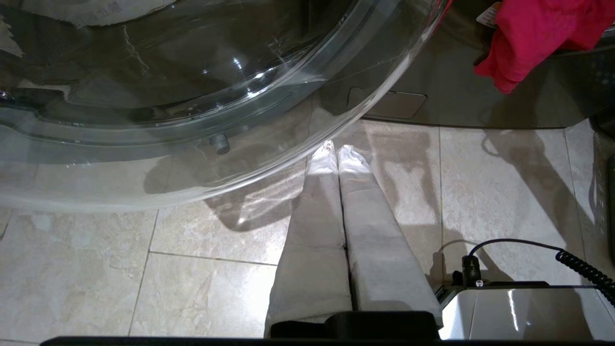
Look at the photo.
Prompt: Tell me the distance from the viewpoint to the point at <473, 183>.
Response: 78.9 cm.

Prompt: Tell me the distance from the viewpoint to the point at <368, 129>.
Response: 83.5 cm.

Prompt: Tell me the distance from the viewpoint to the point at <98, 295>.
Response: 71.7 cm.

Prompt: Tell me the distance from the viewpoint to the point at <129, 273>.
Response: 73.1 cm.

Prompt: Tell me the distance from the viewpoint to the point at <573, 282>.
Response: 71.6 cm.

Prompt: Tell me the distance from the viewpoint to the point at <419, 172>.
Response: 79.8 cm.

